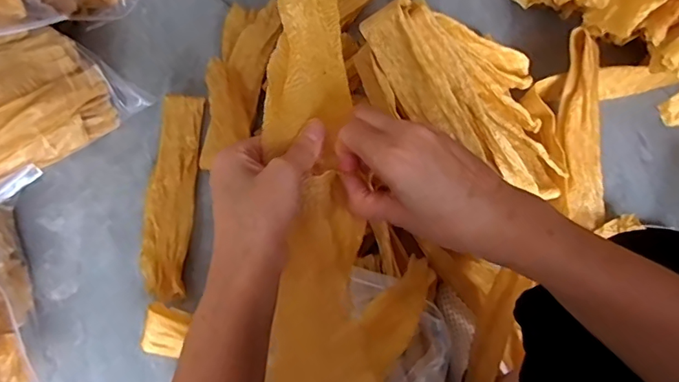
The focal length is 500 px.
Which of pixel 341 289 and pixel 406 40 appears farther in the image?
pixel 406 40

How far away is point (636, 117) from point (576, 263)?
705 millimetres

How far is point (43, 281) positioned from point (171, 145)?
0.290 meters

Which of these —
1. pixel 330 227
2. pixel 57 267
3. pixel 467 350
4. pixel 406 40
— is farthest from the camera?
pixel 57 267

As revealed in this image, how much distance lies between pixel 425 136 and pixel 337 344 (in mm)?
150

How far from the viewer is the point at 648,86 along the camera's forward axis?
2.859ft

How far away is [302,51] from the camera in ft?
1.140

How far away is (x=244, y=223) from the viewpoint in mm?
299

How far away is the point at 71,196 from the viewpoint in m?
0.840

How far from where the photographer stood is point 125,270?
2.643 feet

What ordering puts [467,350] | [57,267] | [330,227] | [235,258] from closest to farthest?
[235,258]
[330,227]
[467,350]
[57,267]

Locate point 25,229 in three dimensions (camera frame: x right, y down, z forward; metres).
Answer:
(-0.516, 0.063, 0.811)

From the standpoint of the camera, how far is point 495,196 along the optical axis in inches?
12.27

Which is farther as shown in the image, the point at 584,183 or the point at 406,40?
the point at 584,183

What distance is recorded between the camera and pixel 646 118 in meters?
0.880

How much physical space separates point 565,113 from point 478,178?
0.583 metres

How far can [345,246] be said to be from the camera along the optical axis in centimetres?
34.6

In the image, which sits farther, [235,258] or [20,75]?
[20,75]

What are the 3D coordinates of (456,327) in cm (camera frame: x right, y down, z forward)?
(16.9, 19.6, 73.5)

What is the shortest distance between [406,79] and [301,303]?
376mm

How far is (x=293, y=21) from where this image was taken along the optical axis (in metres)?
0.349

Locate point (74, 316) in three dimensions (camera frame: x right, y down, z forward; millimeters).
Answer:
(-411, 193, 773)

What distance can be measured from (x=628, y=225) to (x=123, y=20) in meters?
0.979
